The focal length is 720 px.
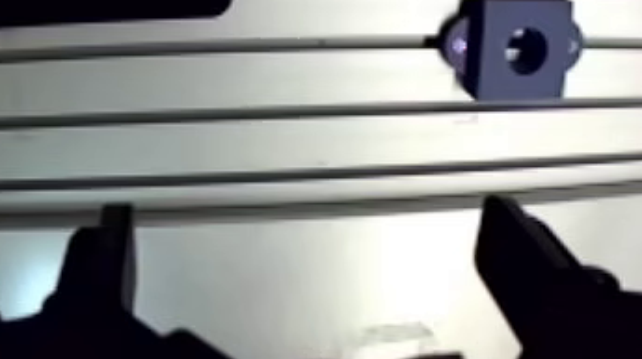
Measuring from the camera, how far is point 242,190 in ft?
1.75

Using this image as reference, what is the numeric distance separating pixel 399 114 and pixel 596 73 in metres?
0.17

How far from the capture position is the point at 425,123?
1.759 ft

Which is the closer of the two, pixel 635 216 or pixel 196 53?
pixel 196 53

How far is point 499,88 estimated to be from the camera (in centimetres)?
50.8

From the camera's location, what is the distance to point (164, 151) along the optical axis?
507 millimetres

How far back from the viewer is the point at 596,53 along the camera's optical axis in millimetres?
540

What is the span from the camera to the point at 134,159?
0.50m

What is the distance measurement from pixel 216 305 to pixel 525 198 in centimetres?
26.7

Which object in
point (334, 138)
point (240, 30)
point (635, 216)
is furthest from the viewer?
point (635, 216)

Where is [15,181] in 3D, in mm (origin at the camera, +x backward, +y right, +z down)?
(-498, -226, 3)

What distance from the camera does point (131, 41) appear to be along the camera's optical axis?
468 millimetres

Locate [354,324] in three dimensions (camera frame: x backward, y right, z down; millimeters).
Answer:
(-594, 30, 121)

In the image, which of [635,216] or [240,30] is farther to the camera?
[635,216]

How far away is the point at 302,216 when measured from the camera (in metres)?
0.54

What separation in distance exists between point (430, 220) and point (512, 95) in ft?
0.39

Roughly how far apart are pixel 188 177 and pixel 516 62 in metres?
0.26

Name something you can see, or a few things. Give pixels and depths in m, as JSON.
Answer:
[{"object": "housing", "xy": [518, 49], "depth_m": 0.520}, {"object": "table", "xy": [330, 132], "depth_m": 0.525}]
